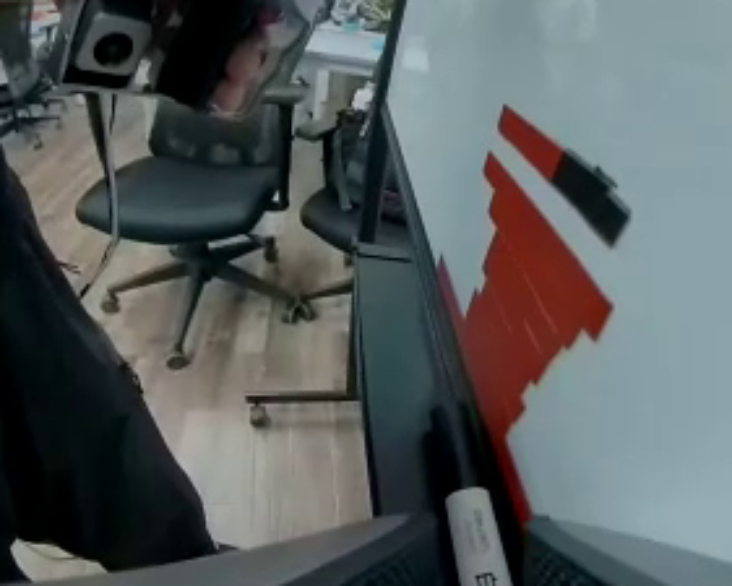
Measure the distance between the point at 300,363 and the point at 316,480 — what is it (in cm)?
36.9

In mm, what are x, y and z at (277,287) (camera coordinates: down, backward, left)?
(-18, -1359, 295)

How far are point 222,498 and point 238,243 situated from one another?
2.542 ft

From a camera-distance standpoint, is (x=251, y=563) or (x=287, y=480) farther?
(x=287, y=480)

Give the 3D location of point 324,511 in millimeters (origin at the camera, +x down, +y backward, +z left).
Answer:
(573, -986, 136)

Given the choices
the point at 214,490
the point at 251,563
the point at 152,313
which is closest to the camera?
the point at 251,563

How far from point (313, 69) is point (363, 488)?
1.404m

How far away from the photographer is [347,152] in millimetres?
1314

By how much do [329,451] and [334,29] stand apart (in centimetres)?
159.7

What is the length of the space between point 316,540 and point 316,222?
119.9cm

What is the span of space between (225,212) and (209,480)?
28.00 inches

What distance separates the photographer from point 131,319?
132.3cm

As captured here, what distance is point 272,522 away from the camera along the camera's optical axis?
0.958m

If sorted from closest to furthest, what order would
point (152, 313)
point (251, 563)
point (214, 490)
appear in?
point (251, 563) < point (214, 490) < point (152, 313)

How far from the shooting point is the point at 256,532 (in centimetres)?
93.6

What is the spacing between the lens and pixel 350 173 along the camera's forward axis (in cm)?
127.3

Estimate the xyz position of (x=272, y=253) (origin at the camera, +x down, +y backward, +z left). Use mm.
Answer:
(-136, -1422, 327)

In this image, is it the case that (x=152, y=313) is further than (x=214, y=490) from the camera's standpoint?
Yes

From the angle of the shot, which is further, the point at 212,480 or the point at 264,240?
the point at 264,240

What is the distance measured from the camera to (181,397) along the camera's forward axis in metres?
1.161

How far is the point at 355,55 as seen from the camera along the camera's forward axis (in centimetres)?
135.4

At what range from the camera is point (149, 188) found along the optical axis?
111.6 cm

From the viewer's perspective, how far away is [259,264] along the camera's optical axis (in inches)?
57.11
